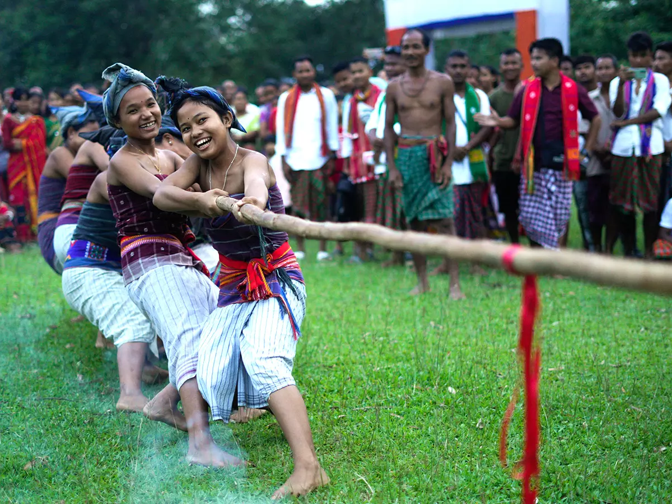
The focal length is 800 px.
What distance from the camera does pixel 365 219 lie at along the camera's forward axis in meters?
9.97

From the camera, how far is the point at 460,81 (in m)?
8.71

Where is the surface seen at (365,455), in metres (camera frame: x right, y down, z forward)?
(0.13, 0.92, 3.58)

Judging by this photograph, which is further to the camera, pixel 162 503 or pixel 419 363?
pixel 419 363

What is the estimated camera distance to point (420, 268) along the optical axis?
7.03 meters

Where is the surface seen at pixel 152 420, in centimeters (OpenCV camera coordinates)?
(-94, 86, 404)

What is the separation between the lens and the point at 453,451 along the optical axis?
3.58 m

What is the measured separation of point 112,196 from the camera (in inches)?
165

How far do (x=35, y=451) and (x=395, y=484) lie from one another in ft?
5.60

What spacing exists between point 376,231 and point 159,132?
2.70 m

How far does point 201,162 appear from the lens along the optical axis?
150 inches

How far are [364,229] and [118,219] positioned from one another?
198 centimetres

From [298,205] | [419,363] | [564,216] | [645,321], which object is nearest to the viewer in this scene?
[419,363]

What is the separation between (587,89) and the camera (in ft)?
31.3

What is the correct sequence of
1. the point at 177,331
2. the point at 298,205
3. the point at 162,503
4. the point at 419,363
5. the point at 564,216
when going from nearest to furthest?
the point at 162,503 < the point at 177,331 < the point at 419,363 < the point at 564,216 < the point at 298,205

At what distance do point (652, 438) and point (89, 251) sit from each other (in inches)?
127

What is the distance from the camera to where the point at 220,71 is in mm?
35988

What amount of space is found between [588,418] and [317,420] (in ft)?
4.34

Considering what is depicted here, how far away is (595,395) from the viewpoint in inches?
166

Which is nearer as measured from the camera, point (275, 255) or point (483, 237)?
point (275, 255)

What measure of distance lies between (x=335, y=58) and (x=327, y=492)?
37357 mm

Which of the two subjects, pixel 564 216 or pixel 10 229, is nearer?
pixel 564 216

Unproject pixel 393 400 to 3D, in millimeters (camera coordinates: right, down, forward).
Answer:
(310, 793, 4269)
